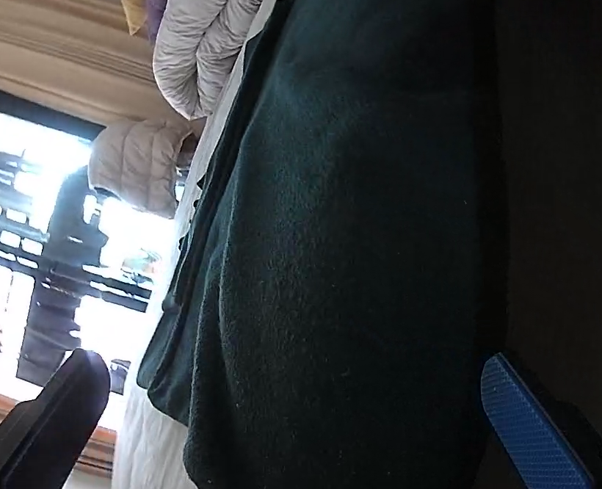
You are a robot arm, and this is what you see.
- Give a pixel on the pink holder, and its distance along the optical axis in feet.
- I can't find the pink holder in this picture.
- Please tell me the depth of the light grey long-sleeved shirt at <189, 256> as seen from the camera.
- The camera can't see the light grey long-sleeved shirt from here.
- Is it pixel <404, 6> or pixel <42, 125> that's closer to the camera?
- Pretty sure it's pixel <404, 6>.
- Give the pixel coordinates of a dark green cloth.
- <346, 205>
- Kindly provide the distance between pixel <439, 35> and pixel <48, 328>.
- It's about 13.5 ft.
